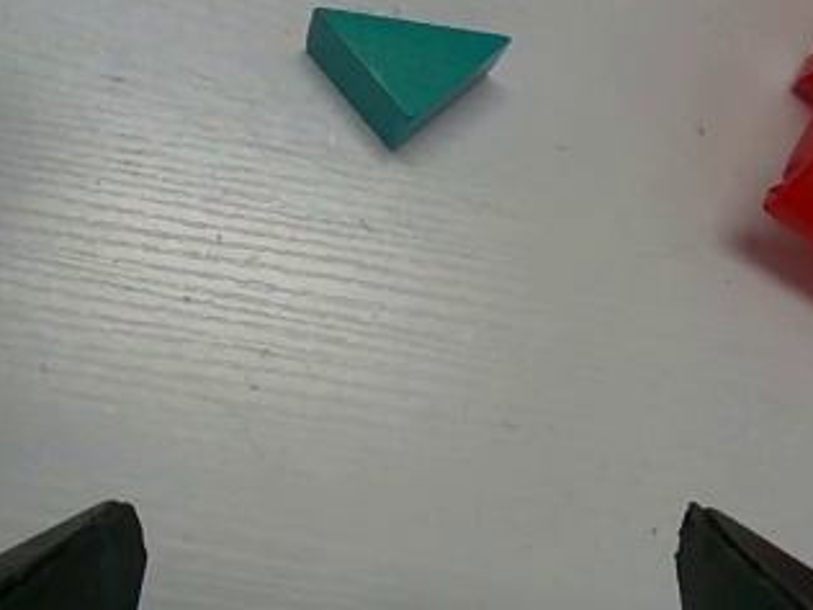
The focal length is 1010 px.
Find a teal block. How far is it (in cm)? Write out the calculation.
Position in the image: (402, 70)
Endpoints: (391, 148), (411, 21)
Size in the image = √((411 - 391)² + (148 - 21)²) = 129 px
Actual size ≈ 3.1 cm
Distance from the camera = focal length · actual size / size in the image = 1010 · 3.1 / 129 = 24.3 cm
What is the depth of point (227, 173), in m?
0.26
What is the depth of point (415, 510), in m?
0.26
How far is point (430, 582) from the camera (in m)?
0.26
